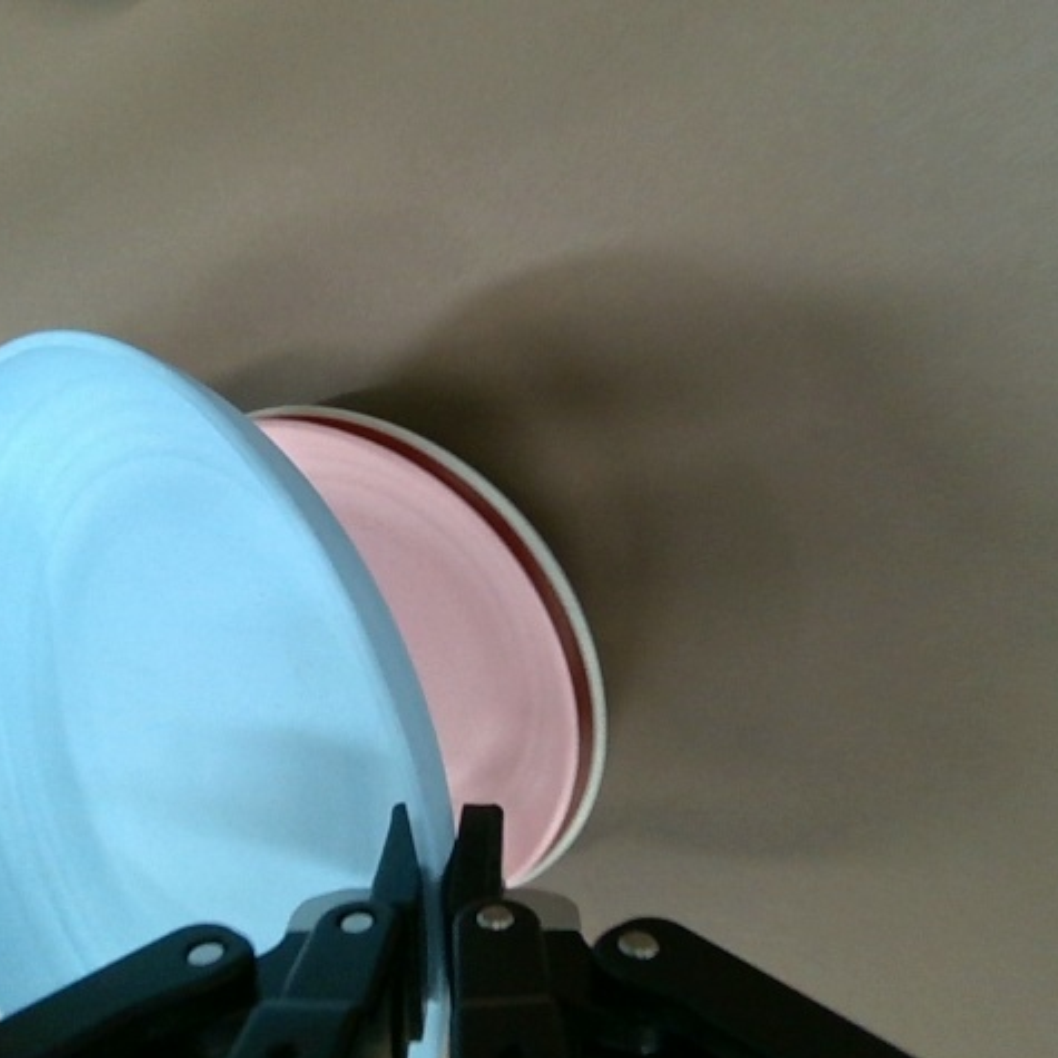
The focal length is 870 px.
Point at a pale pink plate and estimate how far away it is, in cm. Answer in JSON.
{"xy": [477, 591], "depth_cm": 27.2}
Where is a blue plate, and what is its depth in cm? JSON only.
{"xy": [170, 722], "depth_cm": 21.3}
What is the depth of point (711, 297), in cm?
24.2
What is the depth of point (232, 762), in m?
0.205
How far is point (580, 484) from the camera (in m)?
0.275
